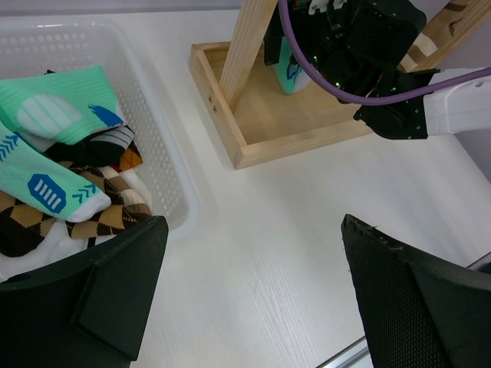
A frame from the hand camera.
Question: If the robot shifts sideways to the camera's right, does it go away from or toward the white basket located at (36, 45)? Answer in JSON.
Answer: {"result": "away from"}

Question: If the white basket located at (36, 45) were dragged vertically to the bottom of the photo, would the bottom-right quarter contain it? Answer in JSON.
Answer: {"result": "no"}

